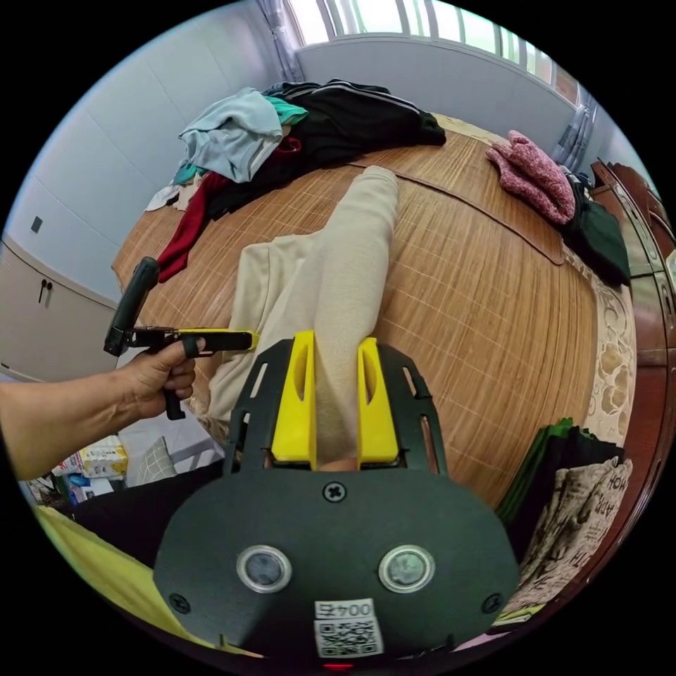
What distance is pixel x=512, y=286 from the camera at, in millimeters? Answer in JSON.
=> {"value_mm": 357}
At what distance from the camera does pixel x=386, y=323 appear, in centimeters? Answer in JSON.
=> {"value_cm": 38.0}
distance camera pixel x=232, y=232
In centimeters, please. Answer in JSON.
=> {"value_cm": 51.6}
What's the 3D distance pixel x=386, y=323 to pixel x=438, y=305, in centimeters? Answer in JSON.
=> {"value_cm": 11.9}
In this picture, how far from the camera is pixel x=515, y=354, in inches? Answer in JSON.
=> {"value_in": 12.8}
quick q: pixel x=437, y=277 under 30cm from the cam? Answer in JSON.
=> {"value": false}
